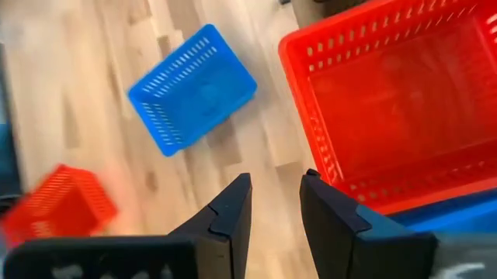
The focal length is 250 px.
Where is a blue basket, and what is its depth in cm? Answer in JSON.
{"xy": [199, 85], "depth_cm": 38.3}
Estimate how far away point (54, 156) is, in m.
0.439
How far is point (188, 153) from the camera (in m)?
0.385
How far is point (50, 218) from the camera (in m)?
0.433
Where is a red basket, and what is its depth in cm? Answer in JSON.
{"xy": [67, 209], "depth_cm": 42.6}
